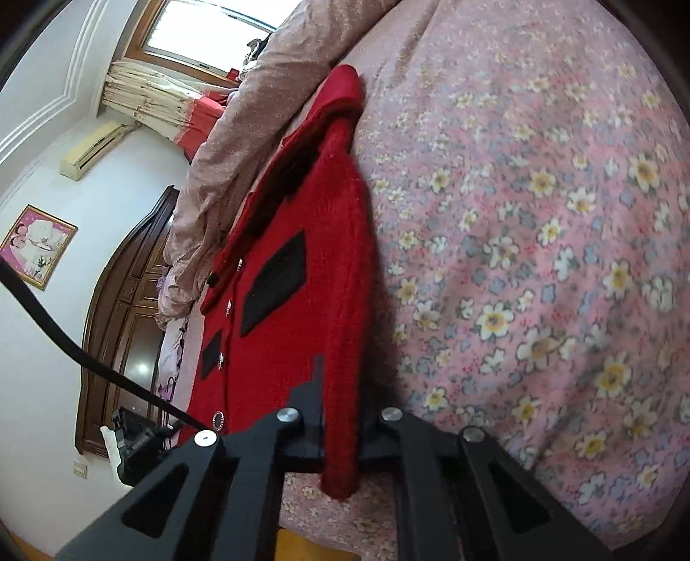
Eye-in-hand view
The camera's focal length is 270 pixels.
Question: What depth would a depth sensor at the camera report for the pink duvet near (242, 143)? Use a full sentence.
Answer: Measured from the camera, the pink duvet near (242, 143) is 50.0 centimeters away.

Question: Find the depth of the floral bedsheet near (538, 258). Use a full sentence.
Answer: The distance between the lens and the floral bedsheet near (538, 258) is 5.6 centimeters.

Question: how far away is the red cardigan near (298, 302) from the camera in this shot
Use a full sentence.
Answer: Looking through the camera, the red cardigan near (298, 302) is about 15.7 centimeters away.

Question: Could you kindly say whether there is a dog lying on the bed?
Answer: No, there is no dog on the bed.

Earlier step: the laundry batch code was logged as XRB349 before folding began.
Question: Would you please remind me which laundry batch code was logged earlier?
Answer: XRB349

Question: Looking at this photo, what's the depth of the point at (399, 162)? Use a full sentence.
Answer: Looking through the camera, the point at (399, 162) is about 12.5 centimeters away.

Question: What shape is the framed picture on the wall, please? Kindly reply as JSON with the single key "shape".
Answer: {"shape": "rectangle"}

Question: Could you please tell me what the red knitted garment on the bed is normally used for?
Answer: Wearing to keep warm

